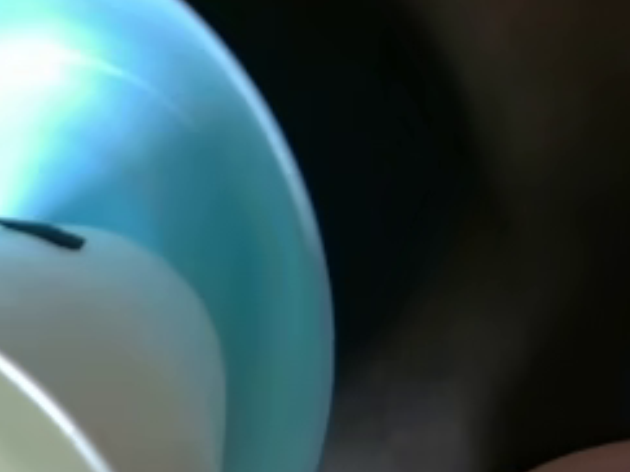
### Distance from camera to pixel 276,255: does it exceed 10cm? Reply YES or NO.
YES

### What's the camera's distance to pixel 260,232 in cm? Number only.
14.1

### Work out how far pixel 175,143 is from the camera's viewpoint. Report lengths in cm. Number only.
14.8

